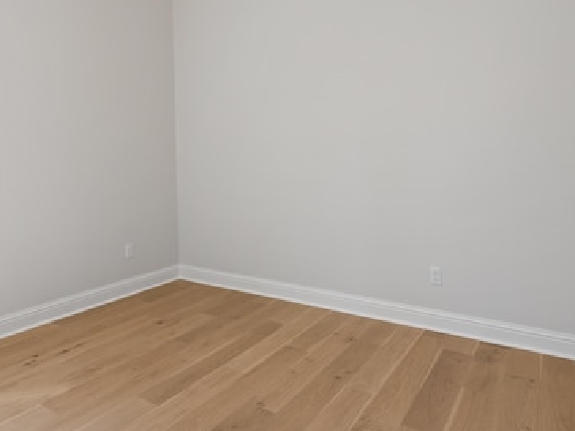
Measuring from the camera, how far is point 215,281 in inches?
156

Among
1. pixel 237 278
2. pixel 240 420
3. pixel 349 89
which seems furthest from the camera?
pixel 237 278

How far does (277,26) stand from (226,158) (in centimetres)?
122

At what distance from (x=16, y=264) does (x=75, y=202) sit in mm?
600

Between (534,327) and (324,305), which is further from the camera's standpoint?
(324,305)

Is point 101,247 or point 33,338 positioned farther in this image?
point 101,247

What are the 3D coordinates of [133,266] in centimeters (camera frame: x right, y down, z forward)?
(-138, 44, 369)

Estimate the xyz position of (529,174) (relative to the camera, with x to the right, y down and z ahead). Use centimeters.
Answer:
(142, -26, 269)

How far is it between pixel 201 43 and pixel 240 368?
9.37 ft

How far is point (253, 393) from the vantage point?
7.27 ft

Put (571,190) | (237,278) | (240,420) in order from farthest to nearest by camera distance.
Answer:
(237,278), (571,190), (240,420)

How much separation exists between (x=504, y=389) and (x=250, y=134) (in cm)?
247

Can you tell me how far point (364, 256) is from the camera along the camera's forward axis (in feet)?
10.7

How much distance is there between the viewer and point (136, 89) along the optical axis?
3582 millimetres

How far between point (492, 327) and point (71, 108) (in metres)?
3.29

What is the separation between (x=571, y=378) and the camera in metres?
2.48

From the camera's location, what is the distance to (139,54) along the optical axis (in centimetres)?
358

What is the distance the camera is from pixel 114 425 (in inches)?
75.3

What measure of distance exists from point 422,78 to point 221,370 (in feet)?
7.37

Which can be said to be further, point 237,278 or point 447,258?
point 237,278

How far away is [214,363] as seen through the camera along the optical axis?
2504mm

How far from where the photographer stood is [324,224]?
3.41 m

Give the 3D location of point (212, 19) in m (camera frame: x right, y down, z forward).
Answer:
(-0.70, -1.81, 3.70)
